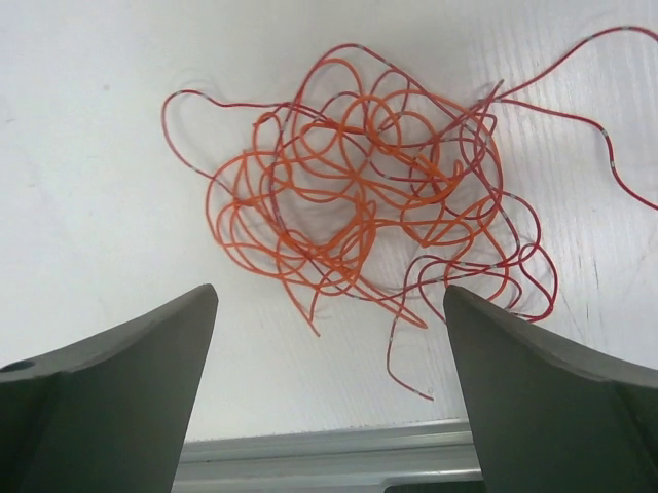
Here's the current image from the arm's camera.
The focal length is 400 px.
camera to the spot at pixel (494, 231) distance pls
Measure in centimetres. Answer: That's 20.8 cm.
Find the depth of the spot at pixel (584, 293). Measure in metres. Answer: 0.207 m from the camera.
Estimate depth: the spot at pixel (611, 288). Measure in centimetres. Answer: Looks like 20.3 cm.
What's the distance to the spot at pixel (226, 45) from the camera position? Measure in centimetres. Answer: Looks like 21.4 cm.
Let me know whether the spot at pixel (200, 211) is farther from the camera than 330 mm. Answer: nope
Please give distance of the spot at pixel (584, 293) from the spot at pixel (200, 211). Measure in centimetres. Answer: I get 22.2 cm.
